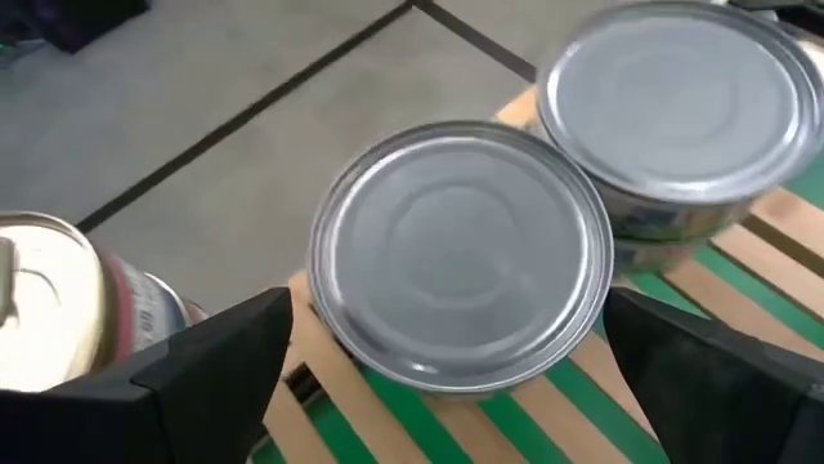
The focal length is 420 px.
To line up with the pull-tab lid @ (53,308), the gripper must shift left.
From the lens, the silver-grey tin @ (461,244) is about five inches away.
